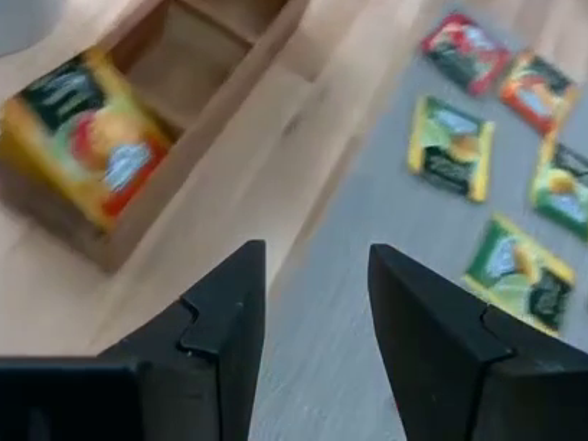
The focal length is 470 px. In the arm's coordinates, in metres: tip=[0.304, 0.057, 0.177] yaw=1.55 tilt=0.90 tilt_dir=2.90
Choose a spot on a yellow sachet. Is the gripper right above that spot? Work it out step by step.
Yellow sachet: pixel (87, 139)
Going straight down, the gripper lands at: (217, 372)
Offset right in the image ~ -0.081 m
Offset up in the image ~ 0.096 m
Image right, in the arm's axes = (cos(yaw), sin(yaw)) = (cos(1.55), sin(1.55)) = (0.021, 1.000)
Image up, in the arm's axes = (-sin(yaw), cos(yaw)) = (-1.000, 0.021)
Move = offset right * image right + offset up * image up = -0.081 * (0.021, 1.000) + 0.096 * (-1.000, 0.021) = (-0.098, -0.079) m
Goal = tip + move = (0.304, 0.057) + (-0.098, -0.079) = (0.206, -0.022) m
Length of the move = sqrt((-0.098)**2 + (-0.079)**2) = 0.126 m
Lined up (within 0.02 m)? 0.126 >= 0.02, so no
